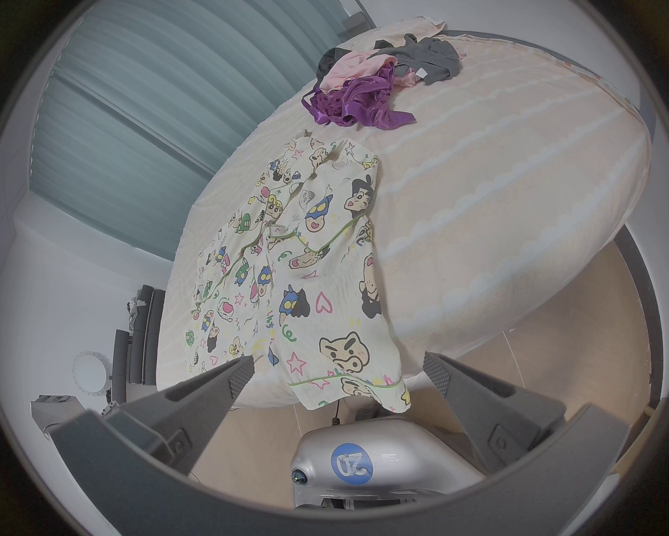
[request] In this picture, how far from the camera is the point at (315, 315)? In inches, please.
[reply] Its depth is about 7.5 in.
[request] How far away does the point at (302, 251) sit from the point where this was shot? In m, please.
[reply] The camera is 0.246 m from the point at (302, 251).
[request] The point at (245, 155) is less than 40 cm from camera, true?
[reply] no
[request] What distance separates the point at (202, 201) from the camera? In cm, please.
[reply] About 100.2 cm.
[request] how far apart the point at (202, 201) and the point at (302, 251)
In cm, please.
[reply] About 120.0 cm.
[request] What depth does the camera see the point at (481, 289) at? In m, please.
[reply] Approximately 0.130 m.
